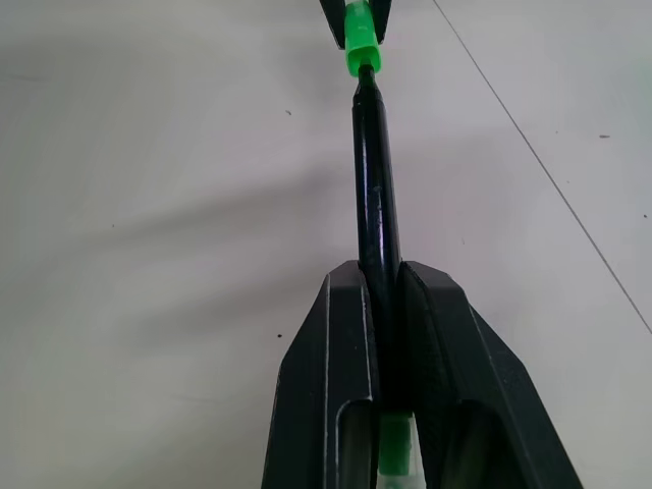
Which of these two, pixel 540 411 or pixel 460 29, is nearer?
pixel 540 411

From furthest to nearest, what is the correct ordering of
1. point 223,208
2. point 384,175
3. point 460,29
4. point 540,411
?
point 460,29, point 223,208, point 384,175, point 540,411

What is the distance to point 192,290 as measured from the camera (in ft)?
0.543

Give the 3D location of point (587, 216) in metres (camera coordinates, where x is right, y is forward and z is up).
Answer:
(0.144, 0.215, 0.015)

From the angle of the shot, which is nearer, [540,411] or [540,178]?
[540,411]

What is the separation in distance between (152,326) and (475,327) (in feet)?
0.431

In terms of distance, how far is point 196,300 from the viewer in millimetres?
164

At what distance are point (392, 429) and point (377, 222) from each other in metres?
0.045

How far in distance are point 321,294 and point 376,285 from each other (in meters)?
0.018

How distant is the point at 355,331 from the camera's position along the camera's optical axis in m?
0.067

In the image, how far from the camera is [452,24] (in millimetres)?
263

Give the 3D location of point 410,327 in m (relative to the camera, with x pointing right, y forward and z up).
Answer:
(0.018, 0.079, -0.016)

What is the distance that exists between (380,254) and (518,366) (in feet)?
0.123

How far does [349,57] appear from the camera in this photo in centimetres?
12.3

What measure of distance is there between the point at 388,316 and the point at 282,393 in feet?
0.106

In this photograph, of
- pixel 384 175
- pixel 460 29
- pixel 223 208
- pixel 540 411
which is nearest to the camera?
pixel 540 411

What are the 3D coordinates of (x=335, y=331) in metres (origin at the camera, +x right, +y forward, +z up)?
(0.002, 0.067, -0.015)

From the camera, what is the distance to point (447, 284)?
7.5cm

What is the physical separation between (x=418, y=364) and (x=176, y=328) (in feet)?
0.373

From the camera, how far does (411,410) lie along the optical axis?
78 millimetres

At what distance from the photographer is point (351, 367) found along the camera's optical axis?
0.061 meters

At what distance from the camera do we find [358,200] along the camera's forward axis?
0.331 ft

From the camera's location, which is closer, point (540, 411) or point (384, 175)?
point (540, 411)
